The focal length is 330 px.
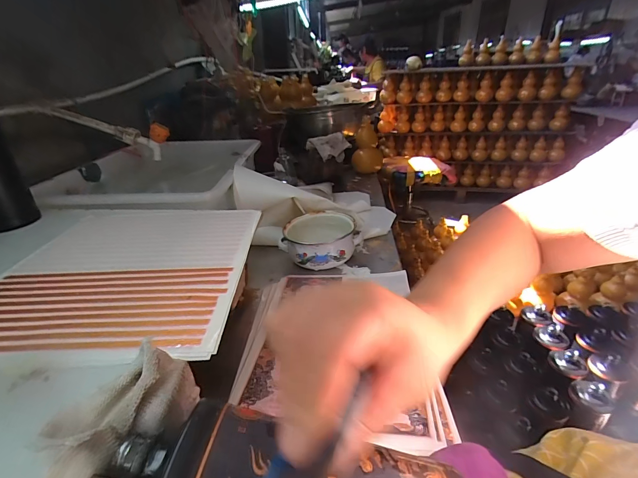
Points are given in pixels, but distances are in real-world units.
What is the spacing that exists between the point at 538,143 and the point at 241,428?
2358mm

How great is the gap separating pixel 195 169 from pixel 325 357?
0.925 meters

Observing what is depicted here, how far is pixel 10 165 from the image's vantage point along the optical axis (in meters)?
0.491

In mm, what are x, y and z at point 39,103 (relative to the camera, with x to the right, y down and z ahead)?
(-635, -307, 751)

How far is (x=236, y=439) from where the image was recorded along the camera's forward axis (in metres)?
0.177

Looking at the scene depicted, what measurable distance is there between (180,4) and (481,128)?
5.695 feet

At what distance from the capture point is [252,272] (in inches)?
28.17

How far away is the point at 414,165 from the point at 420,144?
0.517m

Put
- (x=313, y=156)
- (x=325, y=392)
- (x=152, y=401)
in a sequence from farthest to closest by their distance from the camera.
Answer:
(x=313, y=156) → (x=152, y=401) → (x=325, y=392)

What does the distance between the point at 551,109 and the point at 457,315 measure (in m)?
2.196

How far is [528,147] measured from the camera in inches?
79.25

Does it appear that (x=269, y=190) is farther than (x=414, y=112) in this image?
No

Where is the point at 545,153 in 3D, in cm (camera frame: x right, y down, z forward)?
(139.2, -52.3, 203.1)

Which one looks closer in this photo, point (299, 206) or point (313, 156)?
point (299, 206)

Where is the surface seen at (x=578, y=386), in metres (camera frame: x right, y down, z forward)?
(0.574, 0.326, 0.732)

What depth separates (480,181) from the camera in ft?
7.222

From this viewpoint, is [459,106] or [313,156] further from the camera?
[459,106]

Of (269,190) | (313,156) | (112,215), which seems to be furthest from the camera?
(313,156)

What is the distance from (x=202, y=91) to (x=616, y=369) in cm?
145.5

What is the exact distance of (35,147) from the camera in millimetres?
741

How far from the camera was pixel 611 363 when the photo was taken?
0.777m

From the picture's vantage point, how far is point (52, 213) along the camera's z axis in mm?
542

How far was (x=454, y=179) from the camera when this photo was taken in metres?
1.784
